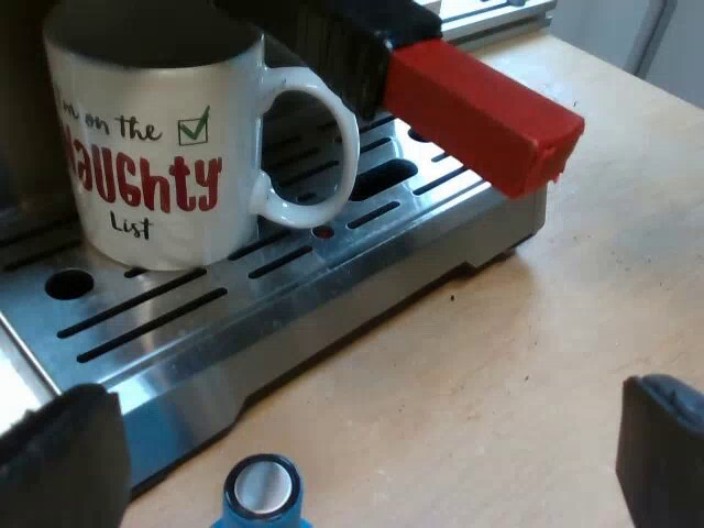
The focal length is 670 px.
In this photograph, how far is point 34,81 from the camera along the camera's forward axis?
0.276 meters

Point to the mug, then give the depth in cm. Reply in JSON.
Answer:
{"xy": [165, 154], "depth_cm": 24.9}

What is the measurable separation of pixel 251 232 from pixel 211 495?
4.58 inches

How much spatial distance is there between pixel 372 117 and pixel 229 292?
135mm

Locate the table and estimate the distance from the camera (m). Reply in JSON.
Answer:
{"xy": [528, 364], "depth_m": 0.354}

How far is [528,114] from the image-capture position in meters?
0.148

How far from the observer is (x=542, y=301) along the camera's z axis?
1.286ft

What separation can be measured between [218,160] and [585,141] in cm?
36.8

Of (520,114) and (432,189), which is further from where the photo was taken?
(432,189)

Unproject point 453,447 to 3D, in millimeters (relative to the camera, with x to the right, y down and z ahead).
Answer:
(43, 77, 310)

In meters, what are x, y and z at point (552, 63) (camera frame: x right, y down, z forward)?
(0.182, -0.206, 0.637)

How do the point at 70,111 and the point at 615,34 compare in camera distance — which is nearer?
the point at 70,111

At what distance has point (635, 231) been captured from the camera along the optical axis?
17.94 inches

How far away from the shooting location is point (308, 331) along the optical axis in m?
0.299

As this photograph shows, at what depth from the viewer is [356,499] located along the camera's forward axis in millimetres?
285

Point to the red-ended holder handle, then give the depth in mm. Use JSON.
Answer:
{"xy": [484, 110], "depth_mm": 148}

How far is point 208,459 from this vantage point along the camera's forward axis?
0.948 feet

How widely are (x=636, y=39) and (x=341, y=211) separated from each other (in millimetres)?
1143

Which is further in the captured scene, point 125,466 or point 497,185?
point 497,185

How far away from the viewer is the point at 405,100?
16.4cm
